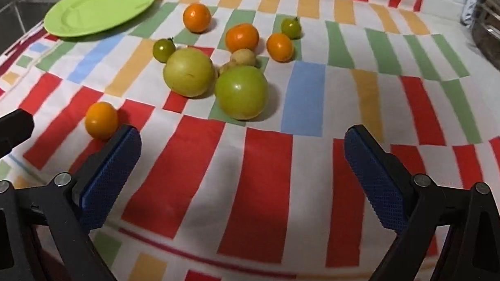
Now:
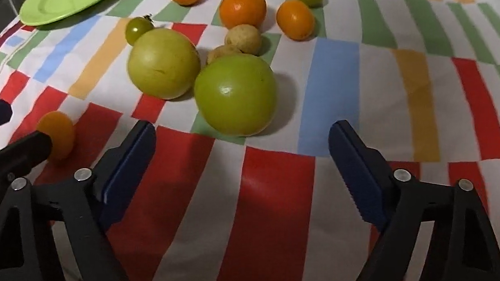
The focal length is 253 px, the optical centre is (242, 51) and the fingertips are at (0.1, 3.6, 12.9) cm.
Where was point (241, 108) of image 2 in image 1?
[247, 99]
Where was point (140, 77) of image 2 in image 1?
[175, 79]
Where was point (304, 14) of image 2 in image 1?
[286, 44]
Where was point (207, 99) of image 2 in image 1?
[224, 92]
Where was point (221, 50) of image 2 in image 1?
[229, 65]
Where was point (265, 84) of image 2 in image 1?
[262, 85]
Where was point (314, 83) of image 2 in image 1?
[292, 90]
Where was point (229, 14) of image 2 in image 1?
[233, 41]
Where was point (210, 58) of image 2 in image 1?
[221, 70]
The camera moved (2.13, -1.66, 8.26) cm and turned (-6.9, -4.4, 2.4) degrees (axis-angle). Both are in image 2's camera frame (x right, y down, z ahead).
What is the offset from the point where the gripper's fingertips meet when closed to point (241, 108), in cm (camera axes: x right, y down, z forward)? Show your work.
Match in image 1: (247, 99)
Lens distortion: small
With the camera's turn undone = (247, 99) rotated by (6.9, 4.4, -2.4) degrees = (268, 67)
Shift in y = 67 - 108 = -41 px
Pixels from centre = 67 - 51 = 16 px
Depth = (focal length × move down - pixels from centre × move ahead) / shift = (253 × (-1.66) - 16 × 8.26) / (-41) = (-419.98 - 132.16) / (-41) = -552.14 / (-41) = 13.5 cm
Right of the camera = (x - centre x) × depth / focal length = (241 - 242) × 13.5 / 253 = -0.1 cm
Down from the camera = (y - centre y) × depth / focal length = (108 - 51) × 13.5 / 253 = 3.0 cm
Offset = (right, down, depth) - fingertips = (-0.1, 3.0, 13.5) - (0.1, 3.6, 12.9) = (-0.2, -0.6, 0.6) cm
Between the fingers? maybe
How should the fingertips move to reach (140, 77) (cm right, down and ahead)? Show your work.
Match in image 1: (175, 79)
Lens distortion: too large to triangulate
Depth ≈ 15.4 cm
Right of the camera ≈ -6.6 cm
Down from the camera ≈ 1.7 cm
Offset = (right, down, depth) - fingertips = (-6.6, 1.7, 15.4) - (0.1, 3.6, 12.9) = (-6.7, -1.9, 2.5) cm
Between the fingers? no
